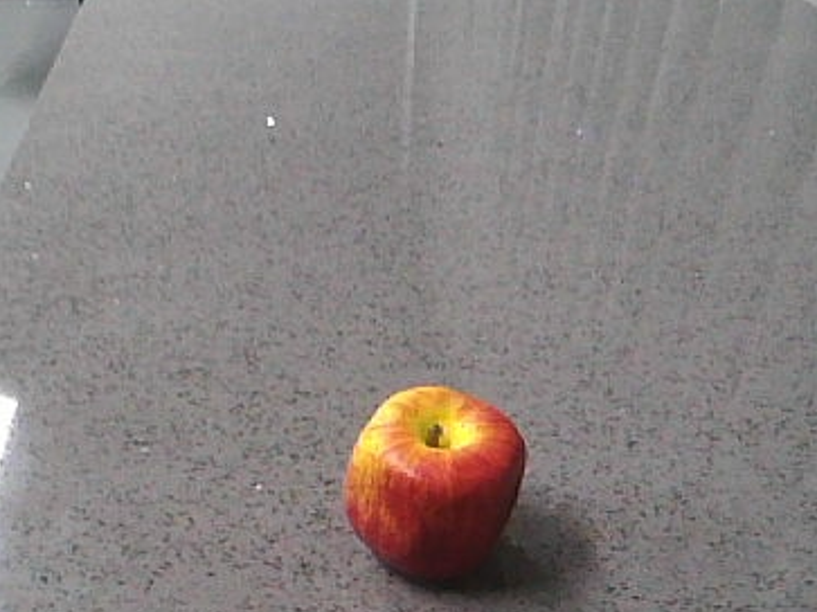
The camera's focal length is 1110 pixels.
> teleop here, will the apple fit between the pads at 90 millimeters open? Return a boolean.
true
> How far into the scene is the apple, counting from the camera (mm)?
around 416 millimeters
